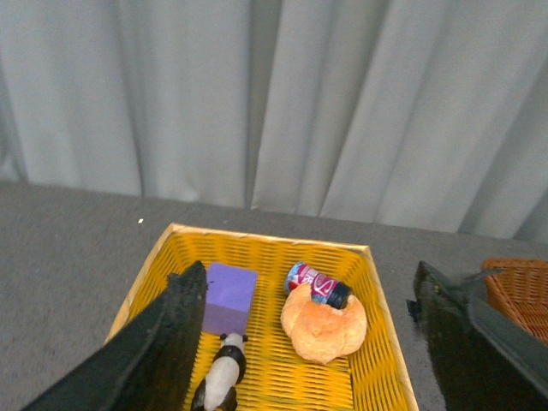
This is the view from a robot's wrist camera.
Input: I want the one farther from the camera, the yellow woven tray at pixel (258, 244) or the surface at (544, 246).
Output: the surface at (544, 246)
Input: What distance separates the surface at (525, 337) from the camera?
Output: approx. 6.9 centimeters
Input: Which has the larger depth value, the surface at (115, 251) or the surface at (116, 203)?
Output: the surface at (116, 203)
